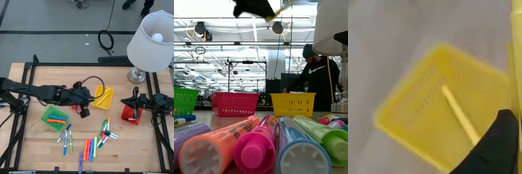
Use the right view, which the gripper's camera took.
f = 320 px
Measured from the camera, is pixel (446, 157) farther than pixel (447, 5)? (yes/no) no
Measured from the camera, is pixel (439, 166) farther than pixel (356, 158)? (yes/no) no
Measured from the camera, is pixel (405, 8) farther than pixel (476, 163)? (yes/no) yes
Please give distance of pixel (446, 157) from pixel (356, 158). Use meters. 0.106 metres
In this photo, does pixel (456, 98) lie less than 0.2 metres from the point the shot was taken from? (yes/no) no
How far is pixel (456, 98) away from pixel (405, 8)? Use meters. 0.190 metres
